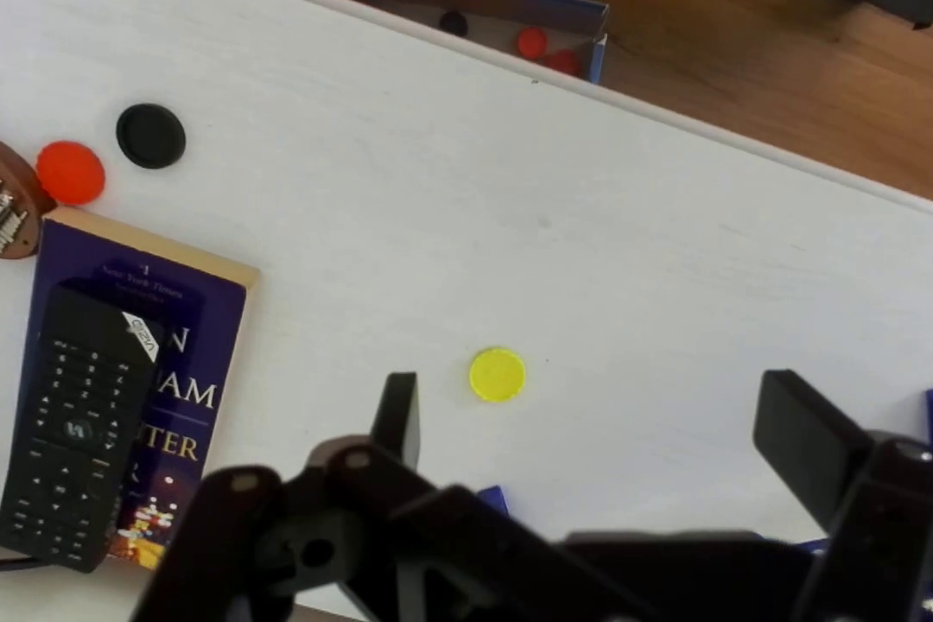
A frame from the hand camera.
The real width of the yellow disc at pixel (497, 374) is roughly 0.033 m.
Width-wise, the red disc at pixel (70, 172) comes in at 0.033 m.
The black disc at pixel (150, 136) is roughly 0.033 m across.
